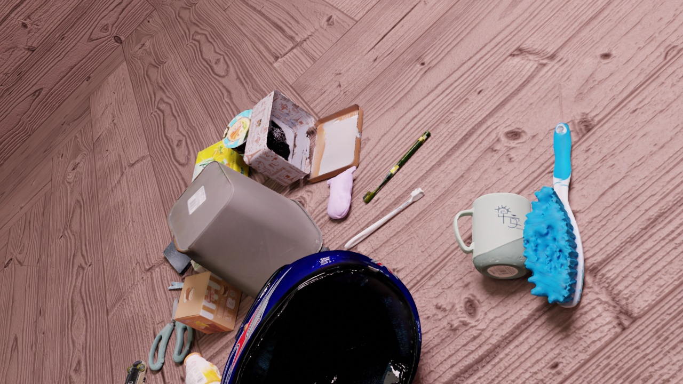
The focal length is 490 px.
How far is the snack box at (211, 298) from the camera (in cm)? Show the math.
Edges: (180, 294), (237, 311)
Real size parallel to the image plane ≈ 12.1 cm
Size in pixels = sqrt((237 - 180)^2 + (311 - 294)^2) = 59 px
Depth = focal length * real size / size in pixels = 490 * 12.1 / 59 = 100.5 cm
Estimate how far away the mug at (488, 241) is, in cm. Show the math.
Edges: (494, 192), (494, 278)
Real size parallel to the image plane ≈ 12.5 cm
Size in pixels = 278 - 192 = 86 px
Depth = focal length * real size / size in pixels = 490 * 12.5 / 86 = 71.2 cm
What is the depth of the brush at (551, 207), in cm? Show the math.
Edges: (558, 123), (557, 304)
Real size parallel to the image plane ≈ 25.9 cm
Size in pixels = sqrt((558 - 557)^2 + (304 - 123)^2) = 181 px
Depth = focal length * real size / size in pixels = 490 * 25.9 / 181 = 70.1 cm
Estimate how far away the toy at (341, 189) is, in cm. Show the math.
Edges: (347, 169), (339, 219)
Real size parallel to the image plane ≈ 10.2 cm
Size in pixels = sqrt((347 - 339)^2 + (219 - 169)^2) = 51 px
Depth = focal length * real size / size in pixels = 490 * 10.2 / 51 = 98.0 cm
